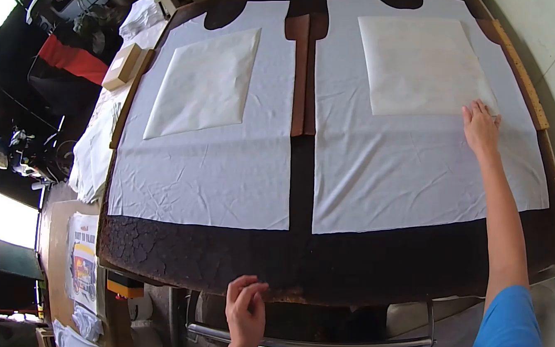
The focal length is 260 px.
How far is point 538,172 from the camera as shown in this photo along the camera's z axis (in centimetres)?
34.5

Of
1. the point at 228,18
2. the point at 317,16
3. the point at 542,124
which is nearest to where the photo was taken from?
the point at 542,124

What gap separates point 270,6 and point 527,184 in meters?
0.90

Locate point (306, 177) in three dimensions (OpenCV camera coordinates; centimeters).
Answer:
(5.8, 0.8, 50.3)

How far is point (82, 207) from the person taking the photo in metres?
0.95

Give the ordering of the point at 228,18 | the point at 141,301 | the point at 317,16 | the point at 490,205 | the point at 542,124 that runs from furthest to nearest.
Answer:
the point at 141,301, the point at 228,18, the point at 317,16, the point at 542,124, the point at 490,205

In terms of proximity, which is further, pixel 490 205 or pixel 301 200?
pixel 301 200

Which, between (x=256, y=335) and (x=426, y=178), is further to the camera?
(x=426, y=178)

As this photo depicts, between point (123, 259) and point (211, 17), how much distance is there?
2.757 ft

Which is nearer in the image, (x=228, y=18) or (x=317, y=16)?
(x=317, y=16)

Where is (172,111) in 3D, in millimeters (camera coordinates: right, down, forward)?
(-293, -166, 648)

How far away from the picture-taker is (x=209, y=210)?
1.756ft

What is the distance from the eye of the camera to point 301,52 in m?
0.61

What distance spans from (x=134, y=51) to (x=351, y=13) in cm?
126.6

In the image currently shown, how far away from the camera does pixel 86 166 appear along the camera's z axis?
98.6cm

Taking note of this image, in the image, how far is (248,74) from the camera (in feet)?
2.06

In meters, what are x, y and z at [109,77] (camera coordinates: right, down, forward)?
(-1.034, -0.552, 1.215)

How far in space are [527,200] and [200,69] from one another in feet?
2.96

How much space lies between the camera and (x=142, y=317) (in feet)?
4.83

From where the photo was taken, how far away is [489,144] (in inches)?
13.80

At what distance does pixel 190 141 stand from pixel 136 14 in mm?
1547

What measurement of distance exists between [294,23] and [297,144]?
395mm

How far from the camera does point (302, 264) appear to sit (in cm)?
44.9
